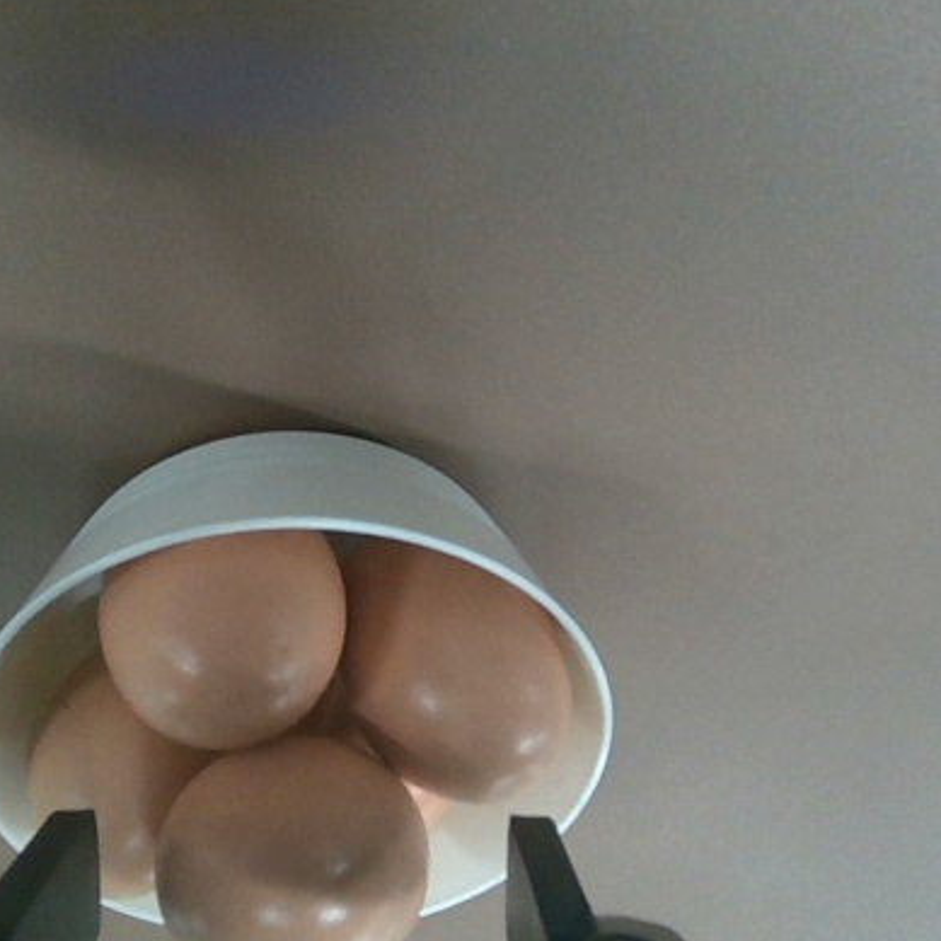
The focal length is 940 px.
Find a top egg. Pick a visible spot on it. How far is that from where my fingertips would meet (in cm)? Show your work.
Where the fingertips would meet: pixel (309, 859), depth ≈ 16.4 cm
Top egg: pixel (291, 867), depth ≈ 14.1 cm
Forward = object depth − fingertip depth = 14.1 − 16.4 = -2.3 cm
Right of the fingertips ≈ -0.1 cm
Down from the fingertips ≈ -0.7 cm
Total distance = √(forward² + right² + down²) = √((-2.3)² + (-0.1)² + (-0.7)²) = 2.4 cm
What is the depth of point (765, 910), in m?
0.311
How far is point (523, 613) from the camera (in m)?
0.163
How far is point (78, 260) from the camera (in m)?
0.160
